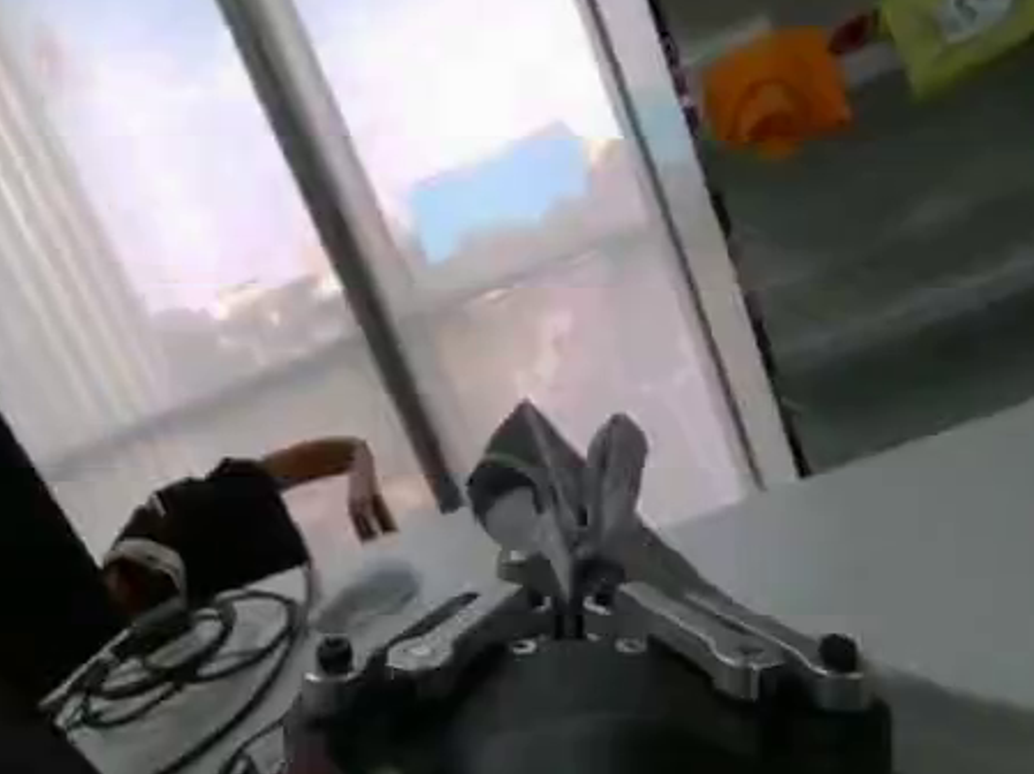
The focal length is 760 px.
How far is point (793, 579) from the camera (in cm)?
50.5
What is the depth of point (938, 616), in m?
0.424
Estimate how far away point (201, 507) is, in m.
1.612
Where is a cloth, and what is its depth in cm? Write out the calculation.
Location: (777, 102)
Endpoints: (751, 42), (798, 145)
Size in pixels = sqrt((798 - 751)^2 + (145 - 42)^2) = 113 px
Real size ≈ 15.6 cm
Depth = focal length * real size / size in pixels = 760 * 15.6 / 113 = 104.9 cm
